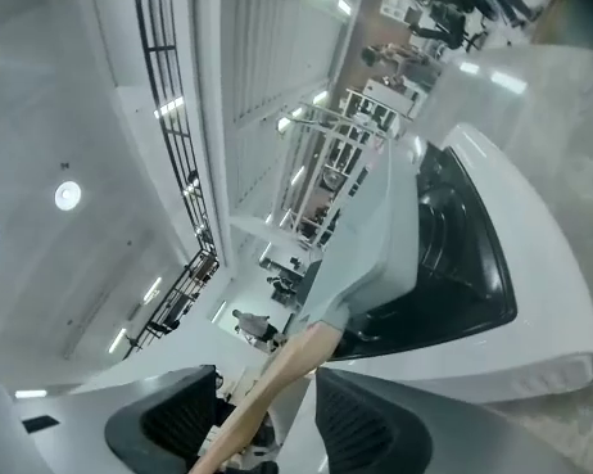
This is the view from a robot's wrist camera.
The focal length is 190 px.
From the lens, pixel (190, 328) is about 2.85 metres away.
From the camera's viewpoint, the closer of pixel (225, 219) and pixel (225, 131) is pixel (225, 131).
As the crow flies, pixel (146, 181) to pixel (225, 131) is 2.84 metres.
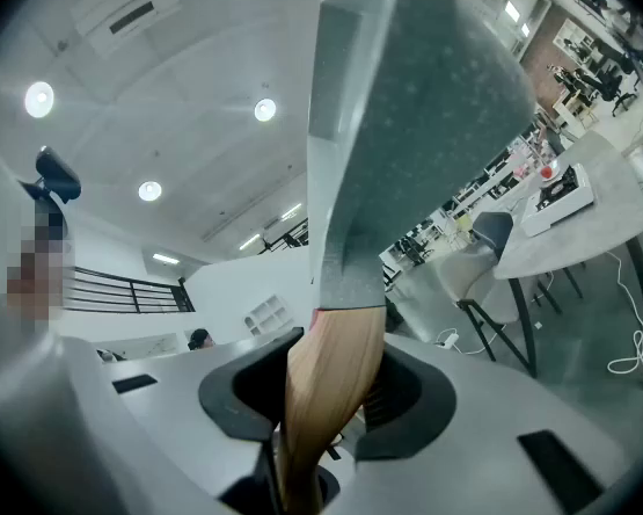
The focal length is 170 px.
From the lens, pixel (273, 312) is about 3.31 metres away.
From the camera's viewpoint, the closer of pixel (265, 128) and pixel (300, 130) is pixel (265, 128).
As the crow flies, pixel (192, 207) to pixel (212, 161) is 1.50 metres.
